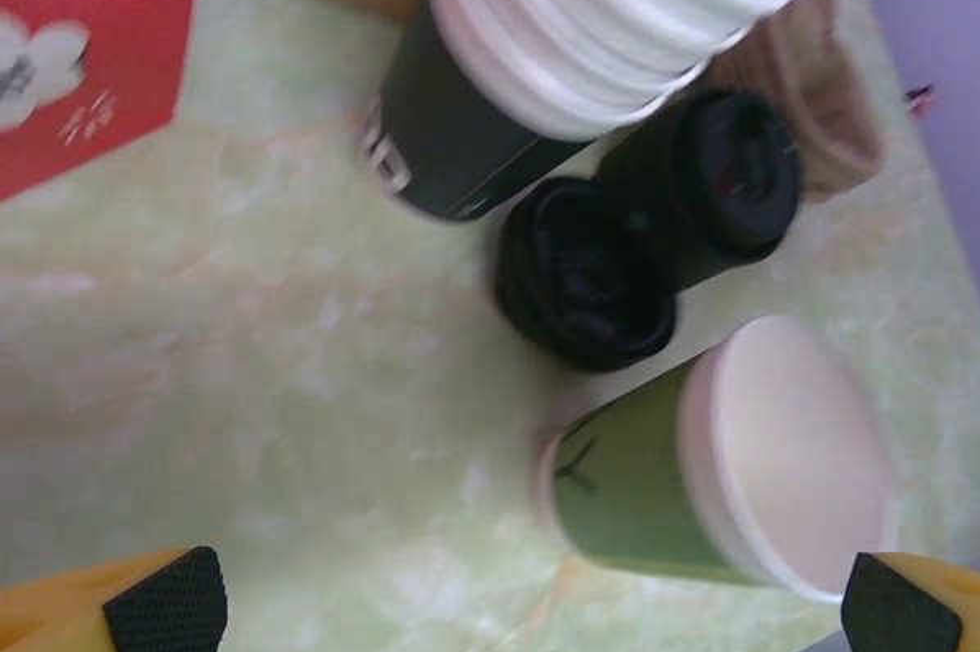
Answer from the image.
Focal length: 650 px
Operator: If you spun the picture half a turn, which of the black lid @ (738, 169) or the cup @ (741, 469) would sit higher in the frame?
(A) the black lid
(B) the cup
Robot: B
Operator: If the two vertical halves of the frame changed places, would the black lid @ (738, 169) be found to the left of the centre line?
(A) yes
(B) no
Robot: A
